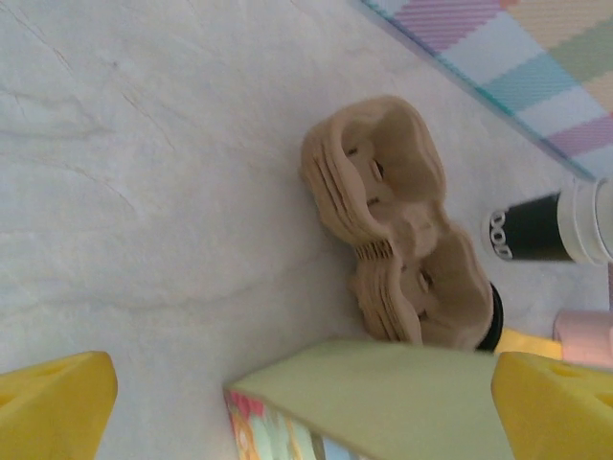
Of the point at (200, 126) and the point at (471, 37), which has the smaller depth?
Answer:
The point at (200, 126).
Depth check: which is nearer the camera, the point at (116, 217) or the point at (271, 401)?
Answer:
The point at (271, 401).
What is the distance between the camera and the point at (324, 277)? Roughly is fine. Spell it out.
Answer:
Three hundred thirty-three millimetres.
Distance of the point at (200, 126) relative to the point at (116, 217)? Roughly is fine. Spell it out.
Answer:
Ninety-four millimetres.
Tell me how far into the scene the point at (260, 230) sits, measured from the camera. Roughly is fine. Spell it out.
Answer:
Three hundred six millimetres.
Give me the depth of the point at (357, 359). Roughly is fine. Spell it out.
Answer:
Two hundred forty-five millimetres.
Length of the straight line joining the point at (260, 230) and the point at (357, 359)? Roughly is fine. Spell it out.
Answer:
One hundred twenty-six millimetres.
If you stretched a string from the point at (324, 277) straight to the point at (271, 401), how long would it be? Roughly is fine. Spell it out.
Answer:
One hundred thirty-seven millimetres.
